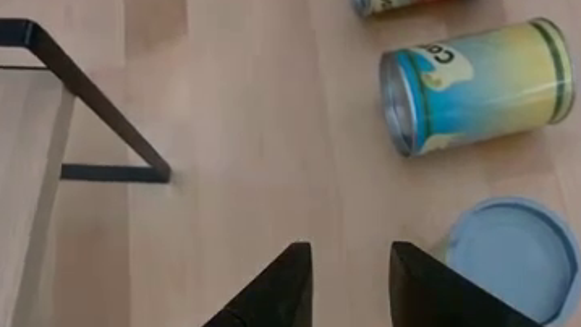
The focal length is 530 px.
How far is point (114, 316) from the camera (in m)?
0.323
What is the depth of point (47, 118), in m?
0.206
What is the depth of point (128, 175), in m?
0.354
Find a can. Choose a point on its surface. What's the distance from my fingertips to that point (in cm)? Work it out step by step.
Where the fingertips would meet: pixel (347, 262), depth: about 11.0 cm
Can: pixel (479, 86), depth: about 29.8 cm
Forward = object depth - fingertip depth = 29.8 - 11.0 = 18.8 cm
Right of the fingertips: about 9.3 cm
Down from the fingertips: about -6.7 cm
Distance = sqrt(forward^2 + right^2 + down^2) = sqrt(18.8^2 + 9.3^2 + (-6.7)^2) = 22.0 cm
